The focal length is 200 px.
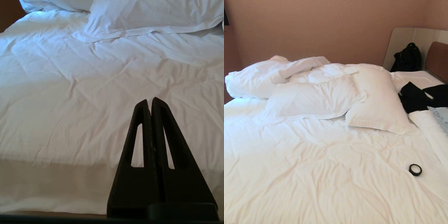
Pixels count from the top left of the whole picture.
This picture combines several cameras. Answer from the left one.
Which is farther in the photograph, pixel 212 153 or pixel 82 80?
pixel 82 80

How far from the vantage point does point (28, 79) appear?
2.421 ft

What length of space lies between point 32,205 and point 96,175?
0.975ft

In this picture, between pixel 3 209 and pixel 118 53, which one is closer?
pixel 3 209

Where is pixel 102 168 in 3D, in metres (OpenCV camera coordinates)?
(-0.023, 0.140, 0.507)

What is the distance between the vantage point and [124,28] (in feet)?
3.138

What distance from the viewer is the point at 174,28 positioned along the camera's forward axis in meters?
0.927

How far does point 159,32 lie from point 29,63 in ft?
1.934

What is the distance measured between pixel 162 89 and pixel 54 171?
0.398 m

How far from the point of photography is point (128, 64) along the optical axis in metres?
0.767

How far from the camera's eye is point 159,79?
67.9 cm

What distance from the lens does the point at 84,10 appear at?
1228 mm

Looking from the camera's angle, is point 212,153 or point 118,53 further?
point 118,53

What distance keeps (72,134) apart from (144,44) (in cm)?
54.8

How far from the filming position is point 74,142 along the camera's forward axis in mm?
527

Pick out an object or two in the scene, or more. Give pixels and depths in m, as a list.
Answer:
- white sheet (57,93): 0.664 m

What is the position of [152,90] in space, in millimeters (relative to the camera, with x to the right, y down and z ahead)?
(130, -68, 635)

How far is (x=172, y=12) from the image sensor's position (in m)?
0.901
